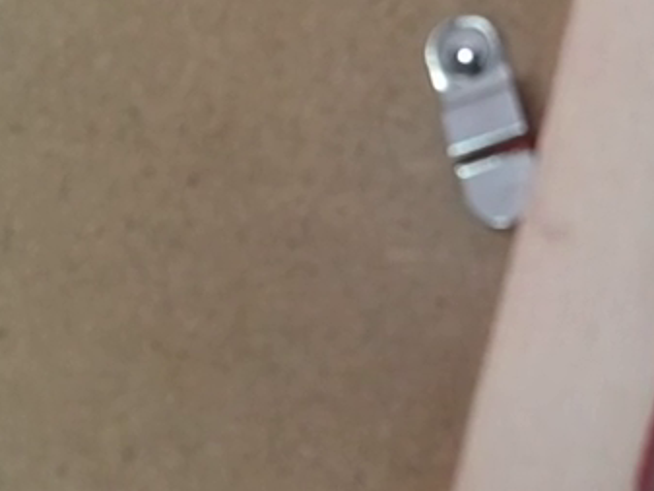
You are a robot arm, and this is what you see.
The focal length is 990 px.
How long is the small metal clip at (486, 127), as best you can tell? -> About 0.025 meters
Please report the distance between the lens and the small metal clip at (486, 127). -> About 0.108 meters
